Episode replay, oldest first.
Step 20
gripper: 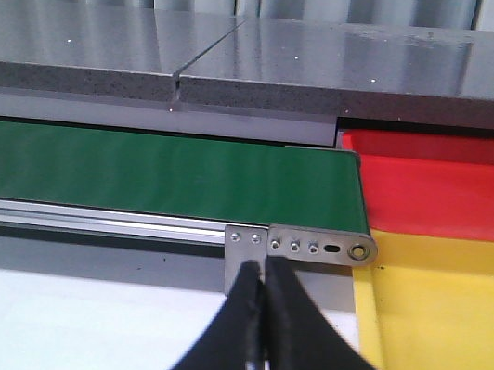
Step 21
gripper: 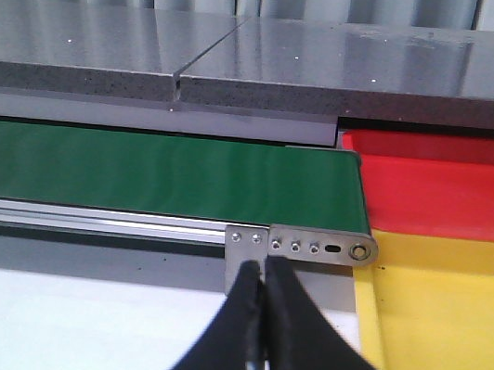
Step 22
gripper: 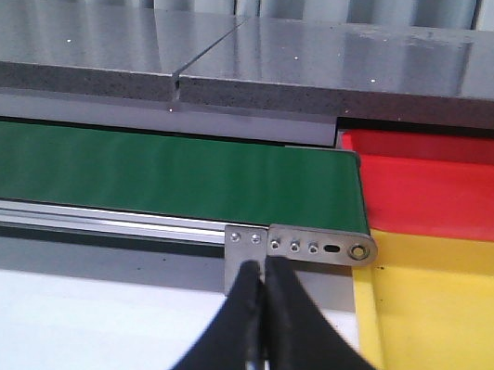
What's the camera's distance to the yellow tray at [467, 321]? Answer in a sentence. The yellow tray at [467, 321] appears at a camera distance of 0.352 meters.
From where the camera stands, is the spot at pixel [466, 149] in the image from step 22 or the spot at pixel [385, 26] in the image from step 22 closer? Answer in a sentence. The spot at pixel [466, 149] in the image from step 22 and the spot at pixel [385, 26] in the image from step 22 differ in depth, and the closer of them is the spot at pixel [466, 149] in the image from step 22.
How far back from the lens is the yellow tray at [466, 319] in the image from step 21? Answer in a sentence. The yellow tray at [466, 319] in the image from step 21 is at a depth of 0.354 meters.
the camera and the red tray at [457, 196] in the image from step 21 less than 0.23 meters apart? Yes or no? No.
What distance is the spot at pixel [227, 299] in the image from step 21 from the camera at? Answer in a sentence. The depth of the spot at pixel [227, 299] in the image from step 21 is 0.092 meters.
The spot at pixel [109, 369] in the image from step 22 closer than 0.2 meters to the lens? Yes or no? No.
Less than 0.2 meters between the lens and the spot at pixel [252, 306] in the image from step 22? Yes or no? Yes.
